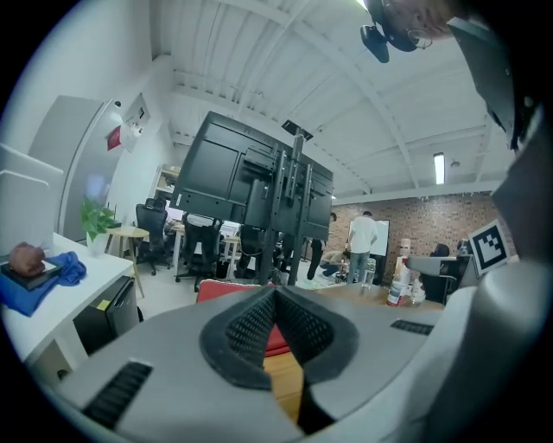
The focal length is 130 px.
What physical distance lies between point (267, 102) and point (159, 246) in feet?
9.209

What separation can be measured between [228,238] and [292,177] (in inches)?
64.28

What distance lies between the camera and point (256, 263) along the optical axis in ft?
5.132

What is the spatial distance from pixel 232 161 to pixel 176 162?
377.4 centimetres

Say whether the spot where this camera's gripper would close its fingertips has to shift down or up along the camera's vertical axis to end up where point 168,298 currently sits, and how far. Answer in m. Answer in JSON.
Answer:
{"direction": "down", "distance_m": 0.890}

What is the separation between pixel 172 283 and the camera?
1515mm

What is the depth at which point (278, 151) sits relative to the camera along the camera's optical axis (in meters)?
0.894

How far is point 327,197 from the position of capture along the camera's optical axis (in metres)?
1.166

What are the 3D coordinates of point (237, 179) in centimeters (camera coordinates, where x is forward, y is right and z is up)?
(76.5, -23.6, 24.8)

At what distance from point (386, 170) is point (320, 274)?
337.4cm

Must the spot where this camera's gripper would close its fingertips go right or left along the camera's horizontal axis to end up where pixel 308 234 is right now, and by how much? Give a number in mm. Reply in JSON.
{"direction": "right", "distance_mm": 238}

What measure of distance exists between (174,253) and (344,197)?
529.1 cm

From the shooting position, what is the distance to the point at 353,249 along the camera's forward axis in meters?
2.452

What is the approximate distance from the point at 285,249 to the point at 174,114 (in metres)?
3.753

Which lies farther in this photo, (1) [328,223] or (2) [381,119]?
(2) [381,119]

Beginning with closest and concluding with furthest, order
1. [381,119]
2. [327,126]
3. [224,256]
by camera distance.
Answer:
[381,119] → [327,126] → [224,256]

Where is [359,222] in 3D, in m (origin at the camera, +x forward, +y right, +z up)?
(2.450, 1.711, -0.054)

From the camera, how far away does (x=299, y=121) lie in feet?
6.568

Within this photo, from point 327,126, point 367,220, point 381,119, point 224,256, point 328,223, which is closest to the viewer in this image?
point 328,223

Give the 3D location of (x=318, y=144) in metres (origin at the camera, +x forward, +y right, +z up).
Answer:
(2.533, 0.912, 1.621)

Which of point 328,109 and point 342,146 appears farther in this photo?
point 342,146

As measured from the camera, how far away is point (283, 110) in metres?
1.810

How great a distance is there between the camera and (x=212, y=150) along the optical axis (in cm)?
69.4

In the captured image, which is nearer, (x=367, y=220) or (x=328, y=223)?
(x=328, y=223)

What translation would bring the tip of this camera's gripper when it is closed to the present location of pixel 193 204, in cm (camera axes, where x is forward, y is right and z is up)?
(51.8, -44.7, 13.6)

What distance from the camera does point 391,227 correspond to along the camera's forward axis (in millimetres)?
3225

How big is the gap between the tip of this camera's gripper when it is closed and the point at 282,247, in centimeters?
281.7
